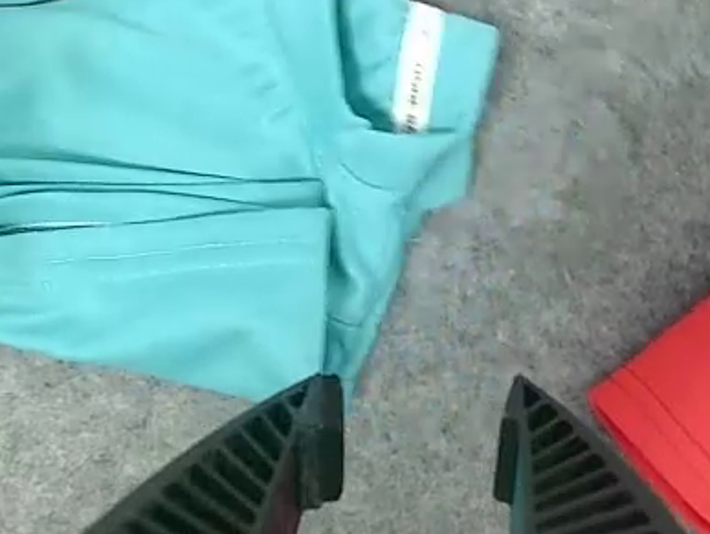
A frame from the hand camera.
### Give me the range from the camera to the spot at (402, 433).
a: 0.805 metres
b: 0.478 metres
c: 1.355 metres
d: 0.284 metres
d: 0.284 metres

### What depth does the camera see the spot at (232, 28) at?
a: 0.185 metres
b: 0.260 metres
b: 0.260 metres

### I want to know how far the spot at (696, 263) is from the camera.
a: 0.179 metres
b: 0.288 metres
c: 0.111 metres
d: 0.466 metres
b: 0.288 metres

### Depth of the spot at (400, 483) from the viewer?
a: 0.620 metres
b: 0.285 metres
c: 0.131 metres
b: 0.285 metres

### How far does the camera sit from the spot at (232, 171)?
a: 0.907 metres
b: 1.663 metres
c: 0.495 metres
d: 0.270 metres
d: 0.270 metres

### If I'm looking through this camera, how far away is the spot at (125, 32)?
a: 0.449 metres
b: 0.258 metres
b: 0.258 metres

### The spot at (670, 153) — depth?
a: 0.139 metres
b: 0.285 metres
b: 0.285 metres

### What distance is there between the spot at (402, 433) and the spot at (400, 483)? Use m.
0.017 metres

